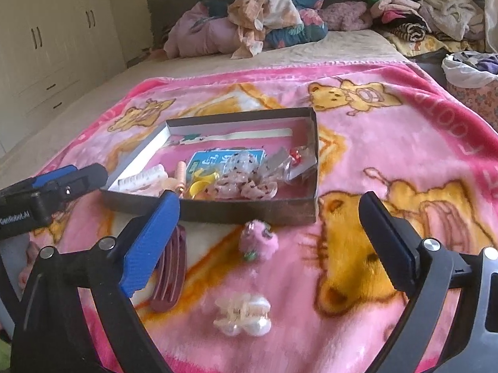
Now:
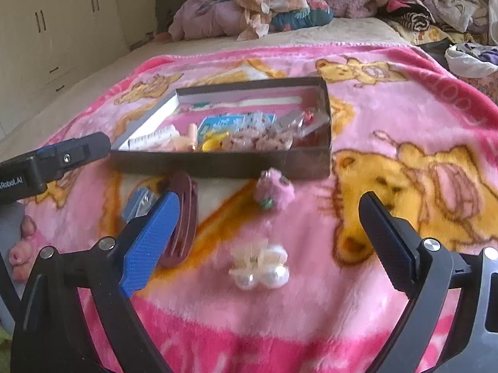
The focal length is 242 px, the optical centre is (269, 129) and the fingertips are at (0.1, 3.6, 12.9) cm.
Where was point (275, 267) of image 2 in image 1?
[257, 318]
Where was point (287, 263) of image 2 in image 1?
[270, 314]
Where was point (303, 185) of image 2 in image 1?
[289, 232]
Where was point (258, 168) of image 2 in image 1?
[243, 216]
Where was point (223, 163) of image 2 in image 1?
[209, 209]
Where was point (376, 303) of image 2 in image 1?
[354, 353]
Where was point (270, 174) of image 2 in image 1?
[254, 226]
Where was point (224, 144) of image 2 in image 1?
[210, 190]
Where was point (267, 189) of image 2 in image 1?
[250, 242]
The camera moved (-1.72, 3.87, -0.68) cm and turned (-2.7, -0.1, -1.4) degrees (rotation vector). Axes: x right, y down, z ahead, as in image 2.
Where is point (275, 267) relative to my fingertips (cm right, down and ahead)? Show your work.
Same point in image 1: (257, 318)
Lens distortion: too large to triangulate
Estimated depth ≈ 15.7 cm
Right of the camera ≈ 0.4 cm
Down from the camera ≈ 10.2 cm
Offset = (right, down, depth) − fingertips = (0.4, 10.2, 15.7) − (0.1, 3.6, 12.9) = (0.3, 6.6, 2.8) cm
If I closed now, would that point be between the fingertips? no
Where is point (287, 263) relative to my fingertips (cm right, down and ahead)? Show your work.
Same point in image 1: (270, 314)
Lens distortion: too large to triangulate
Estimated depth ≈ 17.4 cm
Right of the camera ≈ 1.5 cm
Down from the camera ≈ 10.9 cm
Offset = (right, down, depth) − fingertips = (1.5, 10.9, 17.4) − (0.1, 3.6, 12.9) = (1.4, 7.3, 4.5) cm
If I closed now, would that point be between the fingertips? no
